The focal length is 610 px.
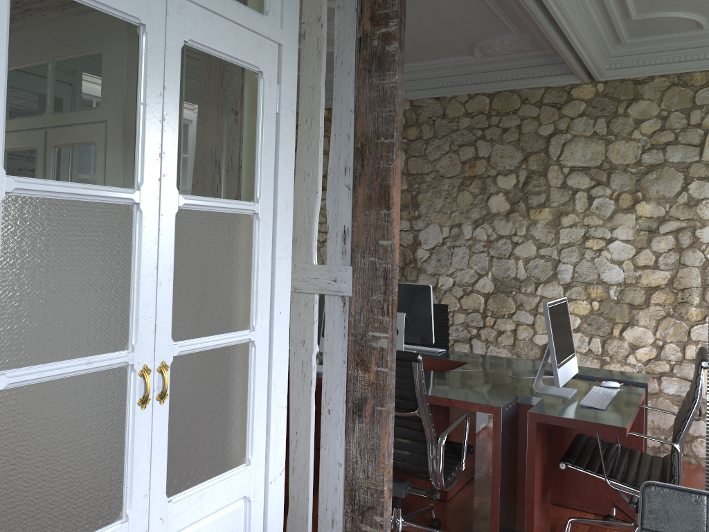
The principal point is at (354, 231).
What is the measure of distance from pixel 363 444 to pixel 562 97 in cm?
349

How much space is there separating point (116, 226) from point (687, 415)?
8.14ft

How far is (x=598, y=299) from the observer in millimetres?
4668

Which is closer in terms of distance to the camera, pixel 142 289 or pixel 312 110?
pixel 142 289

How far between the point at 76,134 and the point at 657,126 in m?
4.21

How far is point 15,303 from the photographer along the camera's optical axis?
1.37 m

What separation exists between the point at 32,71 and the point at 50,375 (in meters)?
0.70

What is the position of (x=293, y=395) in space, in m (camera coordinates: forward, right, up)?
(2.56, -0.26, -0.68)

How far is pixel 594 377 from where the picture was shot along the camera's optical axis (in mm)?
3657

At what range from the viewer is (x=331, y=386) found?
247cm

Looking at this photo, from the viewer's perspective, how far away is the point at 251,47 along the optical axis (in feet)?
6.68

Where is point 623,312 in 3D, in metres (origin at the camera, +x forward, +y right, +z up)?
(4.57, 2.01, -0.60)

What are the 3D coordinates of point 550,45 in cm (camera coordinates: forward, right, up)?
(453, 144, 137)

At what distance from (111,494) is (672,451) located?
232 cm

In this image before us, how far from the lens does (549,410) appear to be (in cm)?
286

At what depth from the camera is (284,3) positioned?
2170 mm

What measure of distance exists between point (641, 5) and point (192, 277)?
11.0 feet

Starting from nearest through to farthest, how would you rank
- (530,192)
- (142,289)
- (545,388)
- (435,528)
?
(142,289), (435,528), (545,388), (530,192)

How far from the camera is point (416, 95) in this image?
5.43 meters

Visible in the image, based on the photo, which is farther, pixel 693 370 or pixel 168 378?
pixel 693 370

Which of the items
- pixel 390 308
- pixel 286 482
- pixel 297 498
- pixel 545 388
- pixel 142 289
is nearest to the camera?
pixel 142 289

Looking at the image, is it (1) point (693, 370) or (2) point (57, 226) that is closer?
(2) point (57, 226)

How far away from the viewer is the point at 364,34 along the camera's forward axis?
243cm
